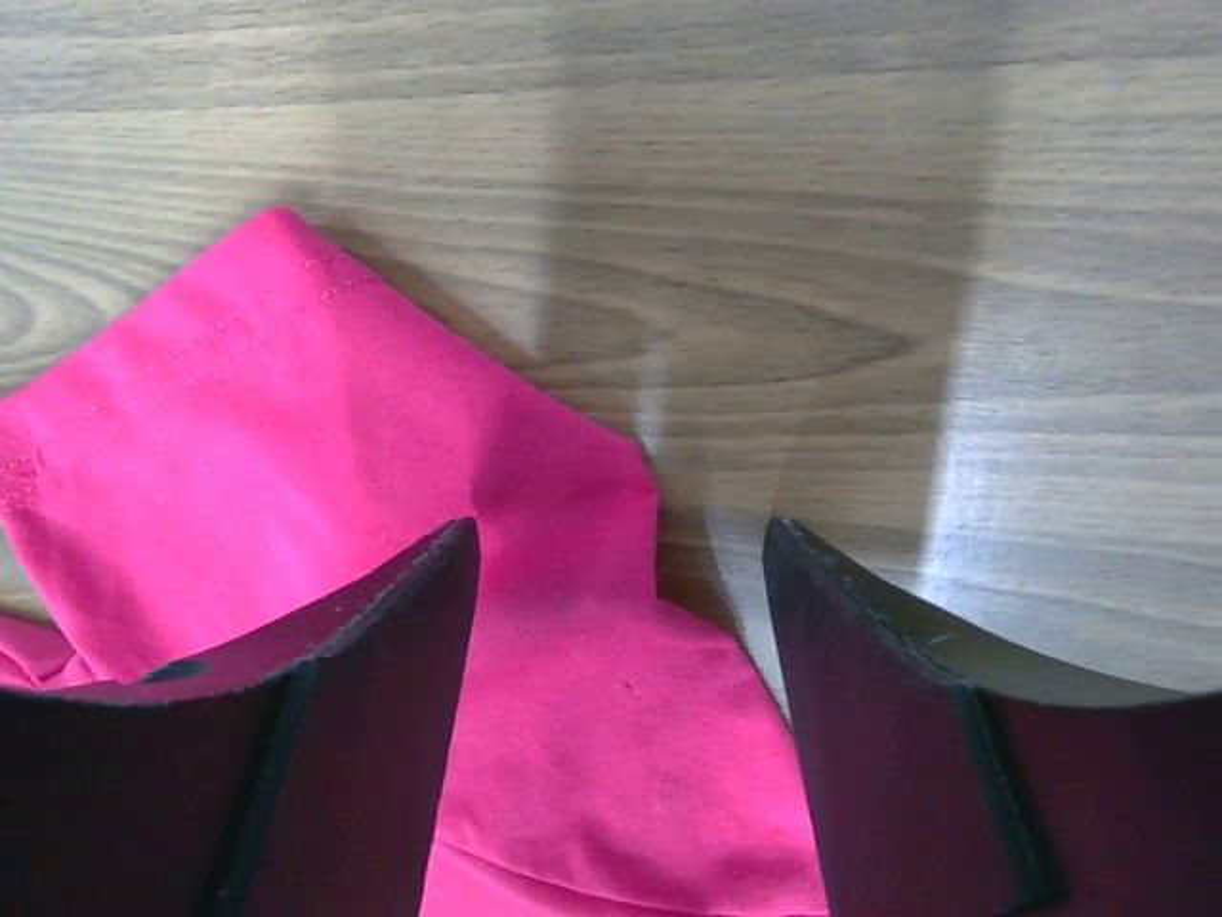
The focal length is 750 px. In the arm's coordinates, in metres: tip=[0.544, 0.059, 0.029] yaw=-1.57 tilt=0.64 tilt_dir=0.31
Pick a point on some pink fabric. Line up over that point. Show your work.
Pink fabric: pixel (273, 425)
Going straight down, the gripper lands at: (620, 511)
Offset right in the picture ≈ -0.078 m
Offset up in the picture ≈ 0.015 m
Picture right, in the arm's axes = (cos(yaw), sin(yaw)) = (cos(-1.57), sin(-1.57)) = (0.001, -1.000)
Picture up, in the arm's axes = (-sin(yaw), cos(yaw)) = (1.000, 0.001)
Move = offset right × picture right + offset up × picture up = -0.078 × (0.001, -1.000) + 0.015 × (1.000, 0.001) = (0.015, 0.078) m
Target = tip + move = (0.544, 0.059) + (0.015, 0.078) = (0.559, 0.137) m
Distance to move = √(0.015² + 0.078²) = 0.079 m
Lined up already (within 0.02 m)? 0.079 ≥ 0.02, so no
